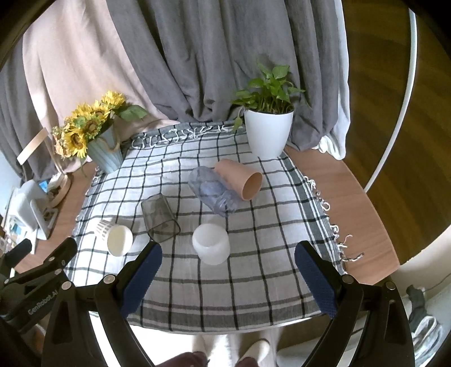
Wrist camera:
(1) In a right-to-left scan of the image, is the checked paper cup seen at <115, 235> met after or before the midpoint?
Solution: after
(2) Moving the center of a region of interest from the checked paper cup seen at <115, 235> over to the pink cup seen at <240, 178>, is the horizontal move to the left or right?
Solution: right
